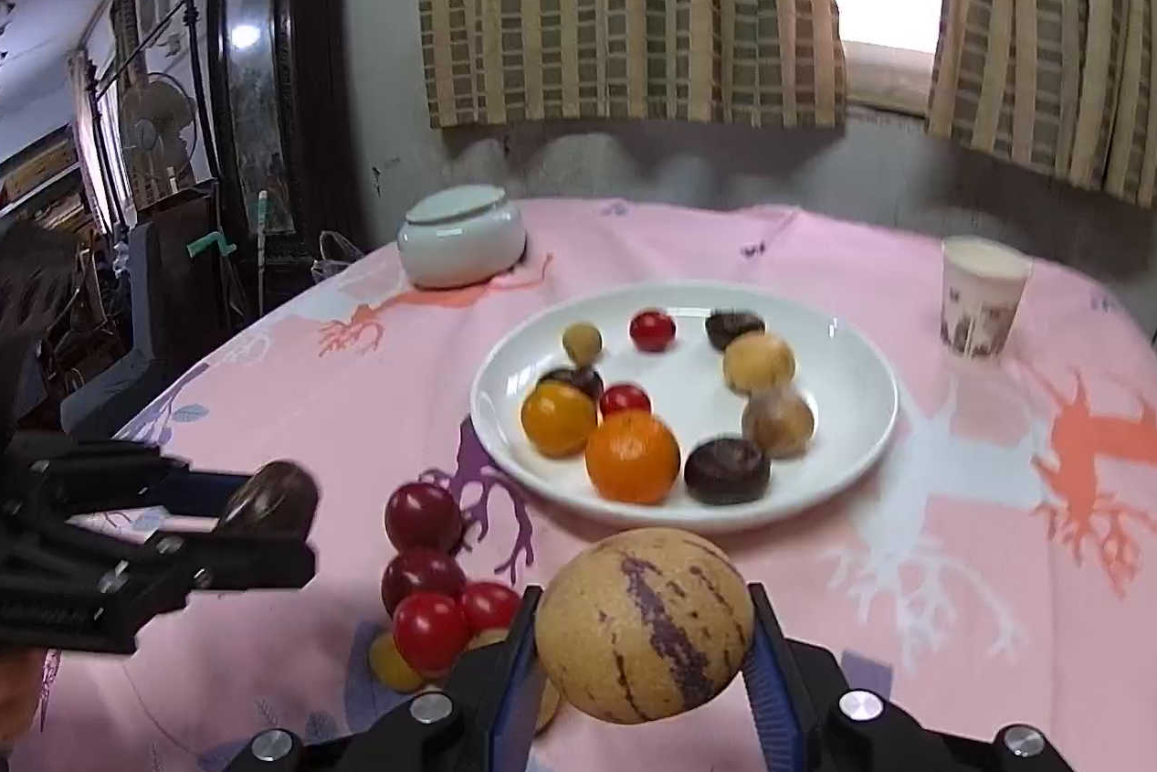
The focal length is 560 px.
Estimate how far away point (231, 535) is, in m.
0.127
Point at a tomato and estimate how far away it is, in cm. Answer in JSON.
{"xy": [429, 627], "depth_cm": 19.1}
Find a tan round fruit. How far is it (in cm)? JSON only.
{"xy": [643, 627], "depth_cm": 8.7}
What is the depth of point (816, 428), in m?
0.322
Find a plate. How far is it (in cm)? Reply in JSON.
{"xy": [846, 379], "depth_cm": 34.4}
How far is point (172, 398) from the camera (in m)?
0.387
